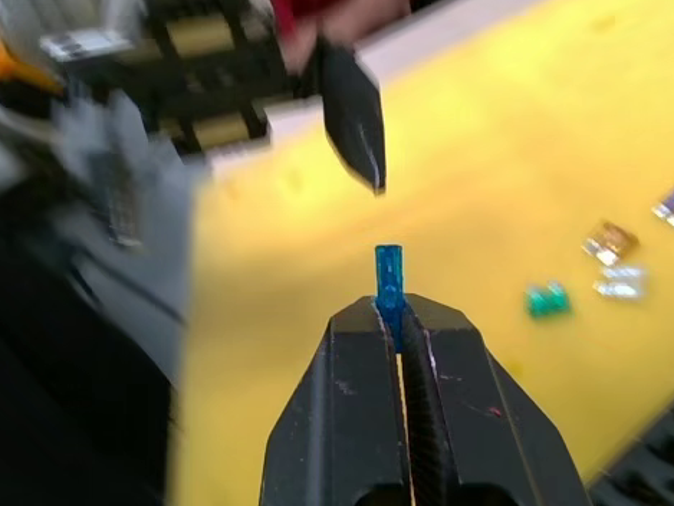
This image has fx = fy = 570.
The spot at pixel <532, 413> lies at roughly 0.068 m from the camera.
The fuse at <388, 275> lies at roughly 0.099 m from the camera.
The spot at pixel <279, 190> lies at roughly 0.442 m from the camera.
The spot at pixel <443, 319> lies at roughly 0.082 m from the camera.
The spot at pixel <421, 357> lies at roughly 0.075 m from the camera.
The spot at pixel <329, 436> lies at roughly 0.062 m from the camera.
